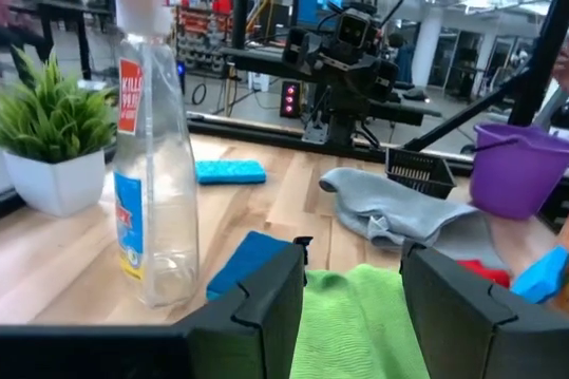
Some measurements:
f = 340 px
1. The dark blue sponge located at (x=260, y=247) is the target. Which way does the purple bucket located at (x=523, y=163) have to move in the image to reach it, right or left?
left
2. Taking the dark blue sponge located at (x=260, y=247) as the fixed target, in which direction, right or left, must the small potted plant located at (x=49, y=126) travel within the frame?
right
3. in this photo, which way does the dark blue sponge located at (x=260, y=247) have to slide to end up at the grey cloth located at (x=386, y=211): right or left?
right
4. The grey cloth located at (x=386, y=211) is the goal: which vertical direction on screen gets the small potted plant located at (x=49, y=126) there?
down
5. Does the purple bucket located at (x=523, y=163) come in wider than 29 cm? Answer yes or no.
no
6. In the image, to move the purple bucket located at (x=523, y=163) to the dark blue sponge located at (x=260, y=247), is the direction down or up?
down
